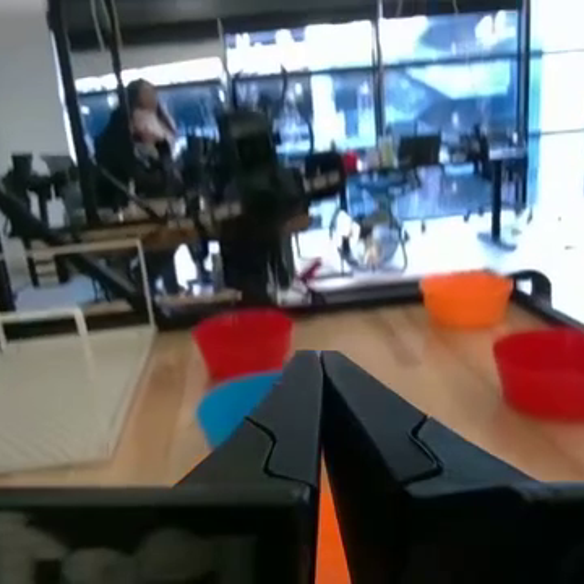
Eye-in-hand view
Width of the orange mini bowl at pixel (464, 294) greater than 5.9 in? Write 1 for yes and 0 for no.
0
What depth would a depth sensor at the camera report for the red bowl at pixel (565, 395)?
17.3 in
